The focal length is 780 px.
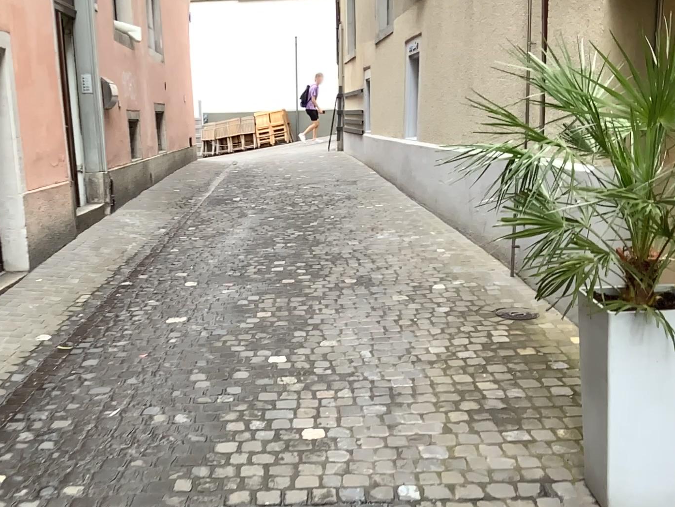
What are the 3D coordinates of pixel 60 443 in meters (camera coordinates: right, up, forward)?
(-1.15, -0.79, 3.17)

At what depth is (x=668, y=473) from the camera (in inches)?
101

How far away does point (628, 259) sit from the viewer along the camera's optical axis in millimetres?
2237

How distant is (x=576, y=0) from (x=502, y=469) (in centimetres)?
294

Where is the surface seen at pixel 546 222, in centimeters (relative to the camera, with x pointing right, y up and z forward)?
(65, 10, 248)

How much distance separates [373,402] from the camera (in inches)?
138

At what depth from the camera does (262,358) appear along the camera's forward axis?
4.09m

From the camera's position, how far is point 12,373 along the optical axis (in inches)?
155

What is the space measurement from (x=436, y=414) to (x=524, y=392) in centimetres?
48

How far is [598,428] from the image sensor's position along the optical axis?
8.38 ft

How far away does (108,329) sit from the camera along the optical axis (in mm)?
4748

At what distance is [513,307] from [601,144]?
106 inches

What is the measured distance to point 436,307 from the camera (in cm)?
493

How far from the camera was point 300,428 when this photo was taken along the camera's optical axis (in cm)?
326

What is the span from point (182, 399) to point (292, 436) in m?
0.68

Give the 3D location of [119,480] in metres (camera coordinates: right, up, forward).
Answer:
(-0.82, -0.85, 2.86)
